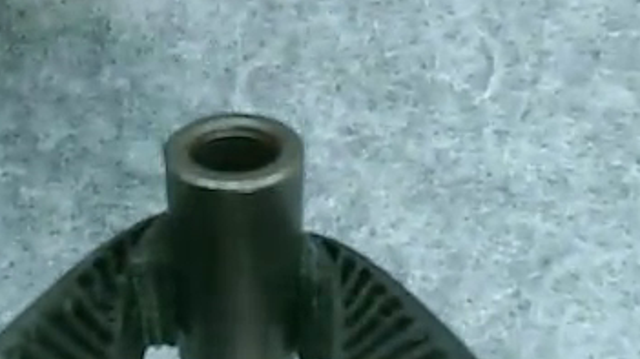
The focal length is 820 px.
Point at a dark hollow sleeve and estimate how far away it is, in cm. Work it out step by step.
Location: (234, 221)
Opposite edges: (172, 251), (303, 249)
Apparent size = sqrt((303 - 172)**2 + (251 - 249)**2) = 131 px
Real size ~ 1.8 cm
Distance = focal length * real size / apparent size = 820 * 1.8 / 131 = 11.3 cm
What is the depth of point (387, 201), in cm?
17.0
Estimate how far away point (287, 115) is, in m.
0.174
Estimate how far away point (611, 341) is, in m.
0.164
